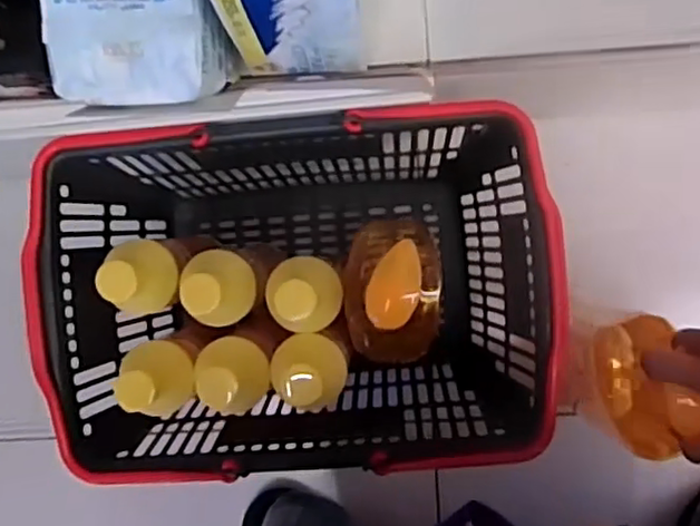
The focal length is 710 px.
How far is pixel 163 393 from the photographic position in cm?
47.7

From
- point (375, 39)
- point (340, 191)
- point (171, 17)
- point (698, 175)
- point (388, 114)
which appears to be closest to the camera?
point (171, 17)

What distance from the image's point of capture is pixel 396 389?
62.3cm

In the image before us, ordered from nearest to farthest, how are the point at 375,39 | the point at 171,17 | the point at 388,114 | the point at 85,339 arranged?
the point at 171,17 < the point at 375,39 < the point at 388,114 < the point at 85,339

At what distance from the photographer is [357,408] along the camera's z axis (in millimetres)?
590

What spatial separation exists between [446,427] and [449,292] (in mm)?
173

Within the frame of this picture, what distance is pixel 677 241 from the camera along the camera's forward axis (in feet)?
3.054

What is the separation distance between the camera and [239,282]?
497mm

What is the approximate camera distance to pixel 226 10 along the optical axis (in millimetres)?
338

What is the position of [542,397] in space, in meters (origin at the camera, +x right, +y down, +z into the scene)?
(0.136, 0.095, 0.500)

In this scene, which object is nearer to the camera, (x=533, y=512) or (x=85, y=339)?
(x=85, y=339)

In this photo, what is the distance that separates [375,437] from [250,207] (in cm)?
29.4

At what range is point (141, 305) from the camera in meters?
0.481

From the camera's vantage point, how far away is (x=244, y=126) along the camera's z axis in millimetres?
508

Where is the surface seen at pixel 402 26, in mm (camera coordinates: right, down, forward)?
(32, -144, 432)

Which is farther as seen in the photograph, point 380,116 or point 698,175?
point 698,175

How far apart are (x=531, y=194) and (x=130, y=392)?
304 millimetres

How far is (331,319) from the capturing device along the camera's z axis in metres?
0.502

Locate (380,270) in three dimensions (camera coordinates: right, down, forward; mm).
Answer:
(20, 5, 452)

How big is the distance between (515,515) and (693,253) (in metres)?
0.446

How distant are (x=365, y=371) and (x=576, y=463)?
0.240 meters

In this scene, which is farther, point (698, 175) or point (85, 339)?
point (698, 175)

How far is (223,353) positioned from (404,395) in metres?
0.176
